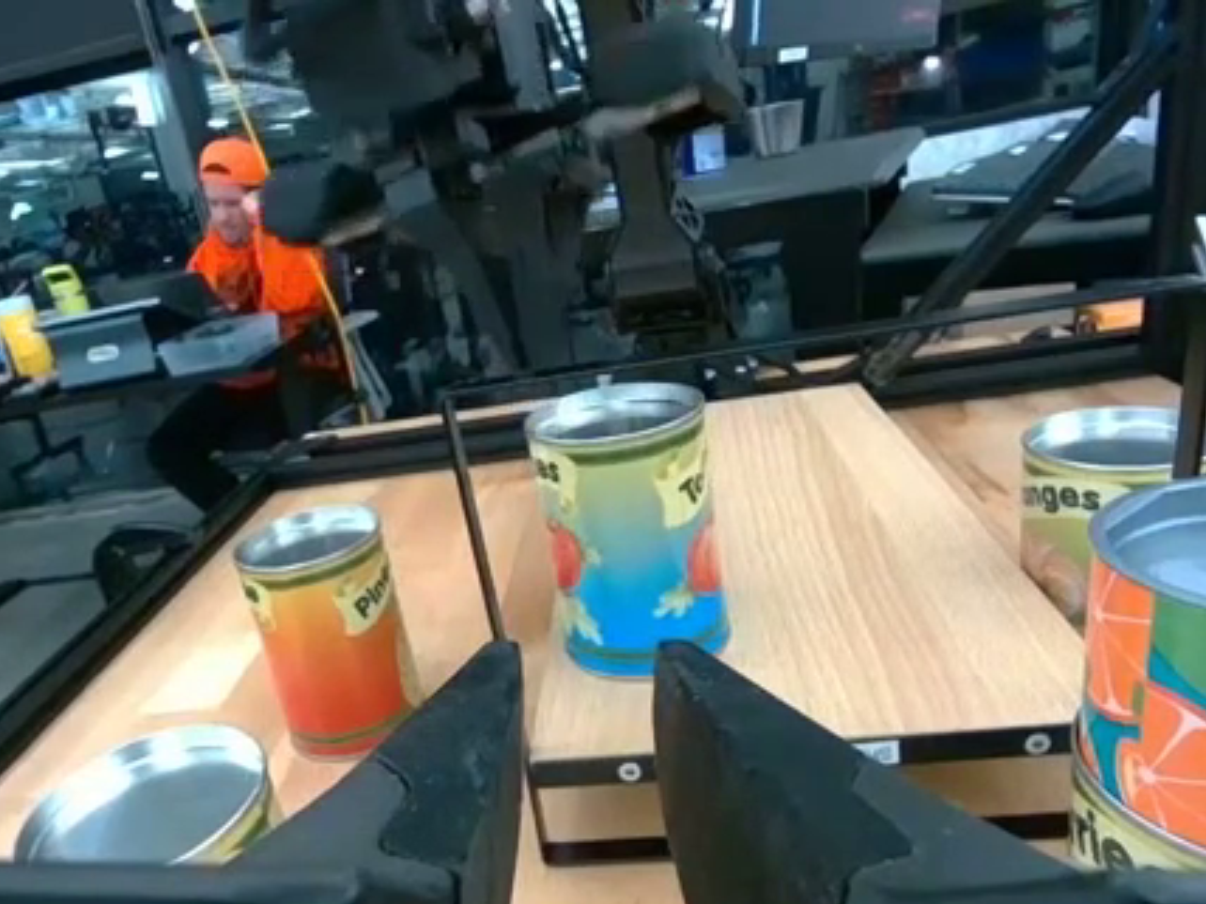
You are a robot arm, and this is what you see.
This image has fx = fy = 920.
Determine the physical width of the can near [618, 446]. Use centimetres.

5.9cm

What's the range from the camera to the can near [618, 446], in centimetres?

31.4cm

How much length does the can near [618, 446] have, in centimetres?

11.2cm

